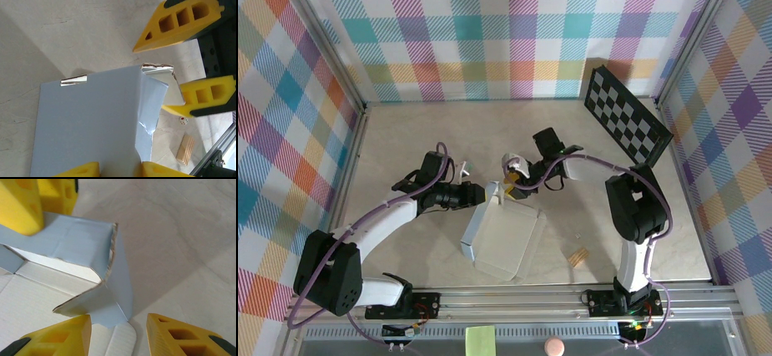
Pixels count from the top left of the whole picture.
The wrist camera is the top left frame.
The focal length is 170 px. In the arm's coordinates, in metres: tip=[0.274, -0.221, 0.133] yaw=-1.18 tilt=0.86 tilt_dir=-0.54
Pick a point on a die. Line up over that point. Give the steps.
Die: at (182, 120)
Where the gripper would land: (119, 171)
Error right in the image ≈ 0.288 m
Error up in the image ≈ 0.008 m
Image right, in the arm's axes = (cos(yaw), sin(yaw)) = (cos(-1.18), sin(-1.18)) = (0.381, -0.925)
Image up, in the arm's axes = (-sin(yaw), cos(yaw)) = (0.925, 0.381)
Move = error right × image right + error up × image up = 0.288 × (0.381, -0.925) + 0.008 × (0.925, 0.381) = (0.117, -0.263) m
Target = tip + move = (0.274, -0.221) + (0.117, -0.263) = (0.391, -0.484) m
Distance to move = √(0.117² + (-0.263)²) = 0.288 m
Lined up before the move (within 0.02 m)? 0.288 ≥ 0.02, so no
